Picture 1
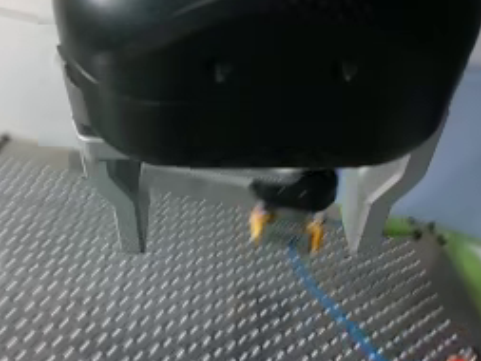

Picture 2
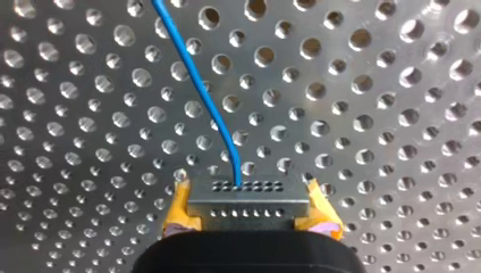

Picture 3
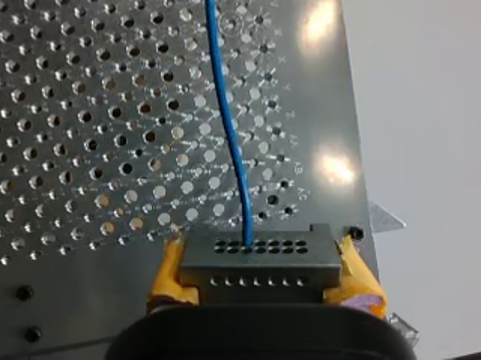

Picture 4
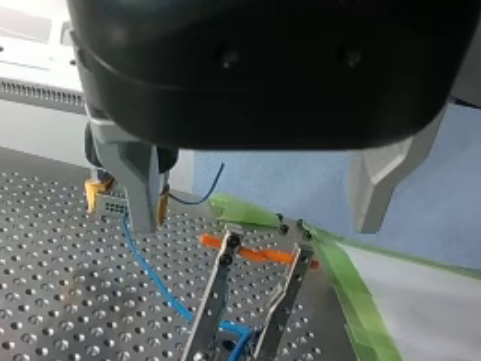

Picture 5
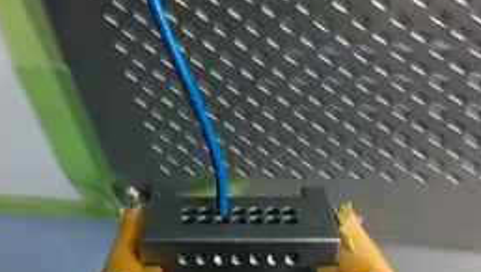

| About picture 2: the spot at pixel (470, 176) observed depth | 0.175 m |
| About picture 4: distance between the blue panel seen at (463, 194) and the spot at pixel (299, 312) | 0.511 m |
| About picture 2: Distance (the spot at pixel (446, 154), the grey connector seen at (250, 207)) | 0.114 m |
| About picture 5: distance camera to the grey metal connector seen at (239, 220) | 0.122 m |
